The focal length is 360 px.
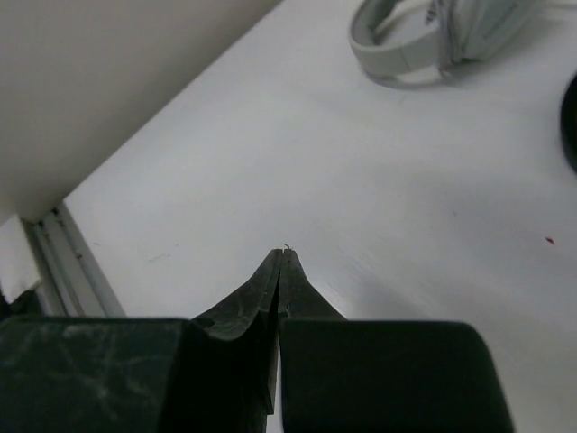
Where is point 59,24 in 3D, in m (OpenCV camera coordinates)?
(-0.343, -0.274, 0.506)

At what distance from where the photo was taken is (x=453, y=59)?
1.189ft

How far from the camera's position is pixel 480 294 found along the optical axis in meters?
0.26

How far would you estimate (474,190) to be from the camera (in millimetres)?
305

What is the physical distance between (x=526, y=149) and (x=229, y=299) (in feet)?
1.04

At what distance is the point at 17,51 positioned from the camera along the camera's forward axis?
0.49m

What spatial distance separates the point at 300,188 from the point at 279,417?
316 mm

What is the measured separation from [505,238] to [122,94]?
1.982 ft

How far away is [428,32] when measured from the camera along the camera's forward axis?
34.6cm

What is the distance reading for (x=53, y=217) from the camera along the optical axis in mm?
574

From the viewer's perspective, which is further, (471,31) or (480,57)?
(480,57)

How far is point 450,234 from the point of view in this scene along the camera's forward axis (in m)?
0.29

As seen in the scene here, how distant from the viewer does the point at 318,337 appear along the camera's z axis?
0.03 metres

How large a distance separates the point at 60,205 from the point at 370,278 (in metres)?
0.54

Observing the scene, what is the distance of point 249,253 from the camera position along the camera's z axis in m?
0.36

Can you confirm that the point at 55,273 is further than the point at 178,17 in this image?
No

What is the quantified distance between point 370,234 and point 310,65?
0.30m

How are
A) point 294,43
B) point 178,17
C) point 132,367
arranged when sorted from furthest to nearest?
1. point 178,17
2. point 294,43
3. point 132,367

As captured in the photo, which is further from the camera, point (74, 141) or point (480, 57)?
point (74, 141)

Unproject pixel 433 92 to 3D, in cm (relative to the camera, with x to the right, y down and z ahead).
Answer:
(15.0, -13.3, 38.5)

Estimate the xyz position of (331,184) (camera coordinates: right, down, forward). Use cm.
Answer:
(3.6, -3.1, 36.9)

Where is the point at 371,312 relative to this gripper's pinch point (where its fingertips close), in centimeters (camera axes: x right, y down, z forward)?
(6.6, 5.9, 13.3)

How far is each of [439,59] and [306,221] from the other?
0.22 metres

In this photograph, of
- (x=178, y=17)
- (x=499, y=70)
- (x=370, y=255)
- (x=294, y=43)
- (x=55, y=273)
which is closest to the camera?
(x=370, y=255)

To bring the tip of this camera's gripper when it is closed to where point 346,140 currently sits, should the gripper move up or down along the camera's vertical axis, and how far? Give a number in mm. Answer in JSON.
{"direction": "up", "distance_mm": 101}

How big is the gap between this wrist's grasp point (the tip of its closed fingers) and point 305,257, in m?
0.19

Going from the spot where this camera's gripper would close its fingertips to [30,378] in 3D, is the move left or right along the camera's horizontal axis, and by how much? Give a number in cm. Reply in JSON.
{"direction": "left", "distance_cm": 1.7}
